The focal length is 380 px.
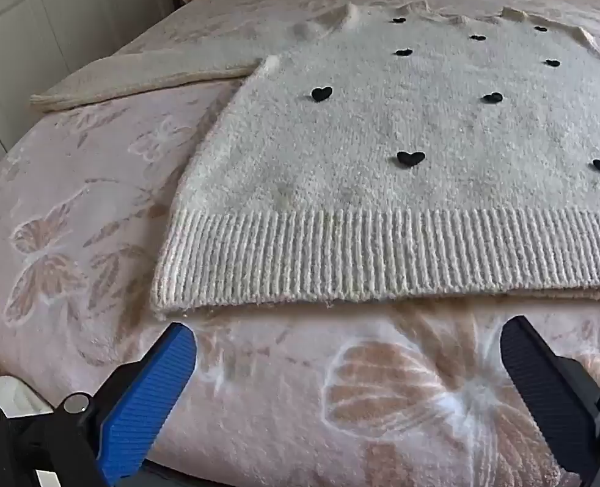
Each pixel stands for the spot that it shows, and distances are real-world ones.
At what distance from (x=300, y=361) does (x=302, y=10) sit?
60.3cm

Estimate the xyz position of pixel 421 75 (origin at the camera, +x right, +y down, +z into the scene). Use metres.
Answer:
(0.122, -0.172, 0.343)

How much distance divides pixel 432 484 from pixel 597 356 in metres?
0.111

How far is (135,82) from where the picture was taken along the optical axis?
442 mm

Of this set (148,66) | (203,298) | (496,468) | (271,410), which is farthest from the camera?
(148,66)

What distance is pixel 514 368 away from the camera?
0.090 meters

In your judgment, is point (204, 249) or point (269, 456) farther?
point (204, 249)

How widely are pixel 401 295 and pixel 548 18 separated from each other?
0.616 m

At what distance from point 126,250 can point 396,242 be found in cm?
18.9

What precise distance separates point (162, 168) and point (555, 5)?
0.770 meters

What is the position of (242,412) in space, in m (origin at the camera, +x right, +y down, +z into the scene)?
(-0.030, 0.082, 0.170)

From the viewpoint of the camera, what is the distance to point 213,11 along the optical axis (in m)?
0.665

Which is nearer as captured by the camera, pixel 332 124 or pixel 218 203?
pixel 218 203

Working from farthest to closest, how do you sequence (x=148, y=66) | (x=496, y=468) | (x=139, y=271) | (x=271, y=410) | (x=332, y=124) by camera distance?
1. (x=148, y=66)
2. (x=332, y=124)
3. (x=139, y=271)
4. (x=271, y=410)
5. (x=496, y=468)

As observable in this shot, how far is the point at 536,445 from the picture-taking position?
0.129 metres

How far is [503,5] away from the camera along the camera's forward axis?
1.684ft

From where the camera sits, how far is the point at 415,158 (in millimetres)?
256

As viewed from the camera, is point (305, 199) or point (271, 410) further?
point (305, 199)

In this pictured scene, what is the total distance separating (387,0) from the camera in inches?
22.09

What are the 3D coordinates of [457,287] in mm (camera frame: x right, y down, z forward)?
(81, 24, 183)

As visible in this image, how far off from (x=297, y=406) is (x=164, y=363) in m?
0.099

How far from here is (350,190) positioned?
0.244m

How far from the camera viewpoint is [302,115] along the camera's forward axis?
322 millimetres
